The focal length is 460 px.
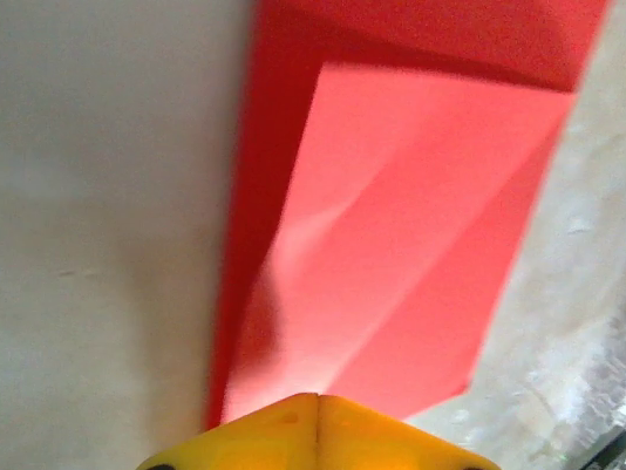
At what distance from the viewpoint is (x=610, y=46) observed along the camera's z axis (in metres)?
0.122

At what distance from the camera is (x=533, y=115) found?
0.110m

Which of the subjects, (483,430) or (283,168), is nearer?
(283,168)

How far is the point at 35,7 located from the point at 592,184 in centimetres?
15.7

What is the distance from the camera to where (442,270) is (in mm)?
114

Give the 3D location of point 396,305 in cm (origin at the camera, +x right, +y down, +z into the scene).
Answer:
(2.0, 1.7, 10.9)

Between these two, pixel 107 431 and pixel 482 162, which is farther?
pixel 482 162

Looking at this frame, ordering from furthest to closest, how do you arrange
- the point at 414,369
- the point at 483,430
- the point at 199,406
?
the point at 483,430 > the point at 414,369 > the point at 199,406

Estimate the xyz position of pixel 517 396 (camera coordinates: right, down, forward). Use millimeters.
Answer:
(86, 68, 191)

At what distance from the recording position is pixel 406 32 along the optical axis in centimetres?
7.9

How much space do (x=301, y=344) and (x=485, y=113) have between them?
2.46 inches

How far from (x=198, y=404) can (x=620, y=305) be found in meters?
0.226

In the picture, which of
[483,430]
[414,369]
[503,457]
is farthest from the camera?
[503,457]

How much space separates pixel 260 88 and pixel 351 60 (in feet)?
0.056

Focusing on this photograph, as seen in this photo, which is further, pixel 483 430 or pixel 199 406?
pixel 483 430

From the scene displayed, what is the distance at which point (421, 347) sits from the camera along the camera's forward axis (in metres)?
0.125

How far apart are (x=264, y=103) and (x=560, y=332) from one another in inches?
6.88

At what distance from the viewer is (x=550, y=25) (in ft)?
0.336

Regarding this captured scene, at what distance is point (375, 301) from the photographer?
0.339 feet

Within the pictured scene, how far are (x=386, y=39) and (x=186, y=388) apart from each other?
0.070 m

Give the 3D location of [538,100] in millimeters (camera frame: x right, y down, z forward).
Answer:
(53, -32, 109)

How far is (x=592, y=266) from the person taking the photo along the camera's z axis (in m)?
0.181

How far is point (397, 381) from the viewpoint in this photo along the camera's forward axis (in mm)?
125
